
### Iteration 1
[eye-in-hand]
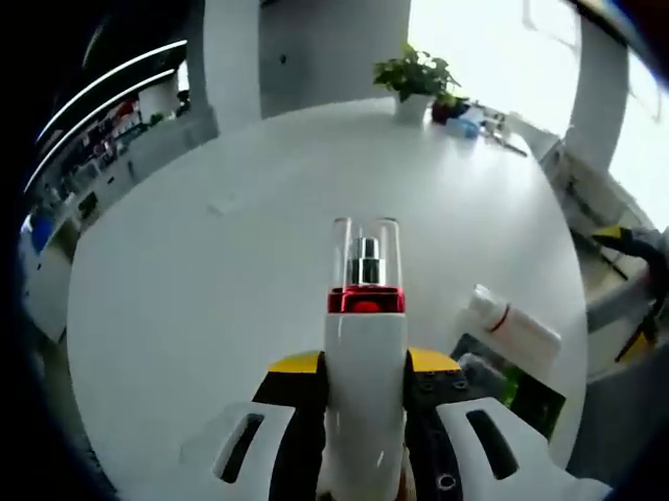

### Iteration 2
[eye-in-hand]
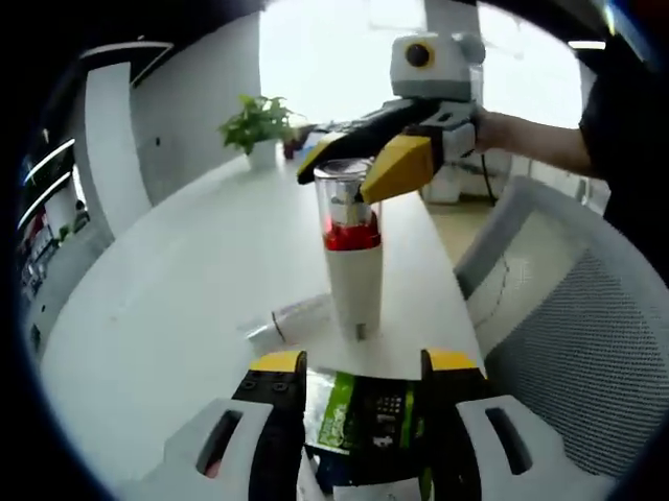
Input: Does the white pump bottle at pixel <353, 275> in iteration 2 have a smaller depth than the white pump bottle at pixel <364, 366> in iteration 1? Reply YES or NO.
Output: NO
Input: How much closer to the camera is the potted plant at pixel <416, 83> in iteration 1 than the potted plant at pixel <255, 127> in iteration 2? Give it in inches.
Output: 3.9 in

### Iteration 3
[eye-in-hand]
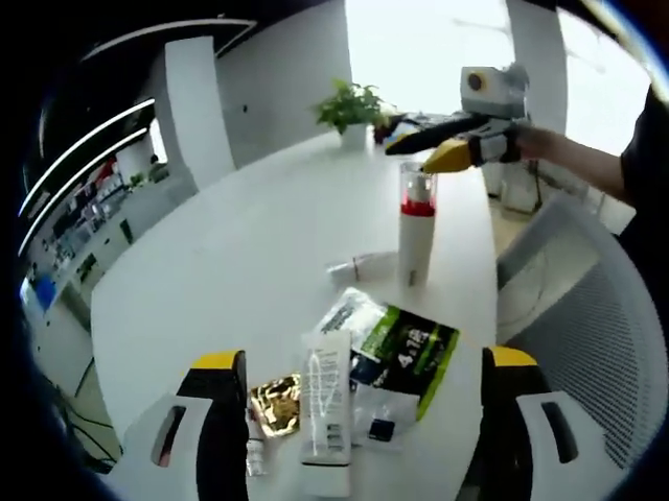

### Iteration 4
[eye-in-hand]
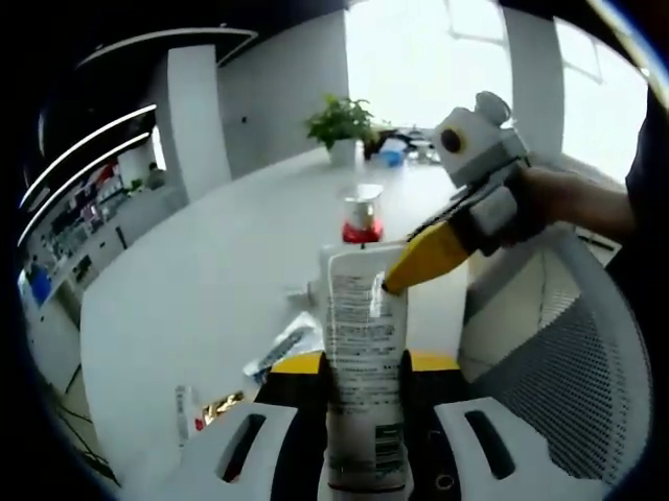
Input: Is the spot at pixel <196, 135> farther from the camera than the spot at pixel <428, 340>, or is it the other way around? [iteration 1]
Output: the spot at pixel <196, 135>
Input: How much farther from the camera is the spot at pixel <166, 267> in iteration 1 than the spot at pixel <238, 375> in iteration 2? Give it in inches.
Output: 1.8 in
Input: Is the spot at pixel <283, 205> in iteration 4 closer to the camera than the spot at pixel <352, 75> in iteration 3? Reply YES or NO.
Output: YES
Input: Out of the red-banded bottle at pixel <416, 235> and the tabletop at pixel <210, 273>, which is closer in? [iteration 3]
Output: the red-banded bottle
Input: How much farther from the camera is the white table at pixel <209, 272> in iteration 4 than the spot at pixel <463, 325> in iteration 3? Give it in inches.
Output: 5.9 in
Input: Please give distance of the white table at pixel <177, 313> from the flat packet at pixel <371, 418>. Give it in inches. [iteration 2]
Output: 11.6 in
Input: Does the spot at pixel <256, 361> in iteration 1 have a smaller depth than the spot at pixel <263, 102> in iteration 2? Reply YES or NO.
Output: YES
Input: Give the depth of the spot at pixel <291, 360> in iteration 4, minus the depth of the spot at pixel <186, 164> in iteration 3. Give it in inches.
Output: -66.3 in
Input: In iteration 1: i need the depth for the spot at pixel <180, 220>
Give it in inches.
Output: 11.6 in
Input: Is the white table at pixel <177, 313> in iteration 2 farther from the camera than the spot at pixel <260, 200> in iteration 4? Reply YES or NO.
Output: NO
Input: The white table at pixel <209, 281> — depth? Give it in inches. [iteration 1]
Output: 8.4 in
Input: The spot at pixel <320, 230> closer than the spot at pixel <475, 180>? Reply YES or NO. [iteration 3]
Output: YES
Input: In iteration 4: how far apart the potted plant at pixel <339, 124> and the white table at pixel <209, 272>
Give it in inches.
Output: 33.5 in
